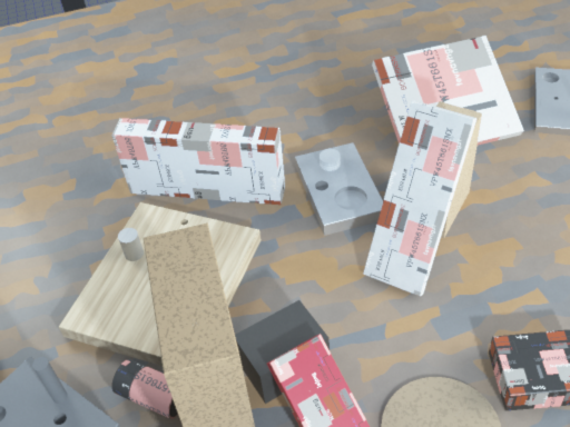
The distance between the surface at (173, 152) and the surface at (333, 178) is 0.180 m.
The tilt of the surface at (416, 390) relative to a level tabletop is 0 deg.
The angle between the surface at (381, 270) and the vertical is 34 deg.
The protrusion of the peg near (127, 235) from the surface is 0.030 m.
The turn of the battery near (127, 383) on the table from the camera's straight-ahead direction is 59 deg.
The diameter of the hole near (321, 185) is 0.015 m.
